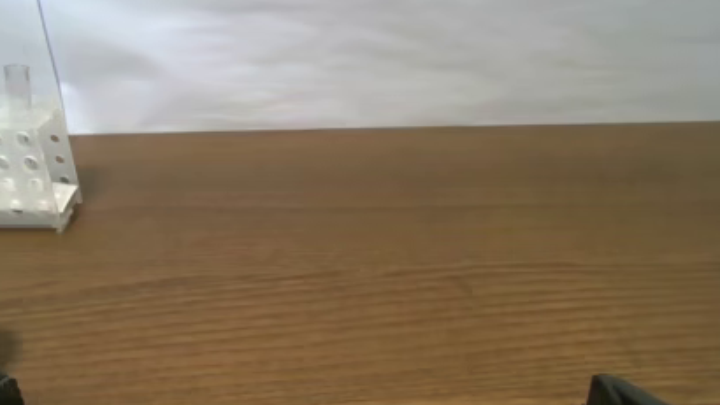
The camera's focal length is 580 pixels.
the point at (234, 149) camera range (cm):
57.8
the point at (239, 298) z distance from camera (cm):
37.8
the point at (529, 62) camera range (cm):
63.3
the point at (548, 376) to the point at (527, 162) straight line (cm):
29.0
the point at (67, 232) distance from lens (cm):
43.4
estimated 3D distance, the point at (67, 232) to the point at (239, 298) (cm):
16.6
